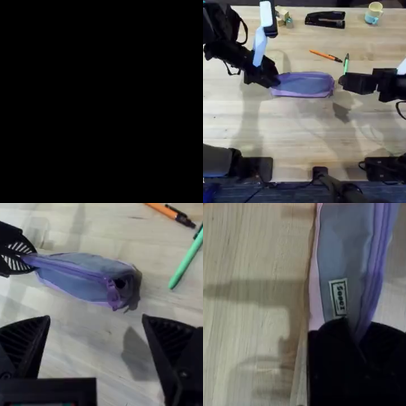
Could you estimate how far pixel <121, 224> is from the camera? -> approx. 0.384 meters
Does the bag at <79, 274> or pixel <78, 233> sit farther from the camera? -> pixel <78, 233>
How far away does pixel <95, 286> sit from the point where this was shot? -> approx. 0.306 meters
Can you tell if pixel <105, 290> is more than 0.1 meters away from the camera? Write 1 for yes and 0 for no. -> 1
Report the point-to-point distance between pixel <121, 224> and the bag at <79, 274>. -> approx. 0.155 meters
distance from pixel <95, 286> to pixel <78, 233>? -> approx. 0.179 meters
What distance separates pixel <138, 246> from the camera? -> approx. 0.361 meters
